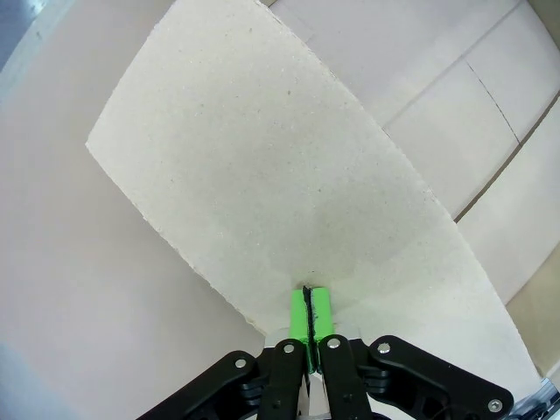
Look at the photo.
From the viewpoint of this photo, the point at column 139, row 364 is 27.3 centimetres away.
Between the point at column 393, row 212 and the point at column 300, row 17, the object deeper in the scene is the point at column 300, row 17.
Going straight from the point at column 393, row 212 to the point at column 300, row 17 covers 16.9 centimetres.
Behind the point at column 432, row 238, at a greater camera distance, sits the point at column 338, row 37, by 8.6 centimetres.
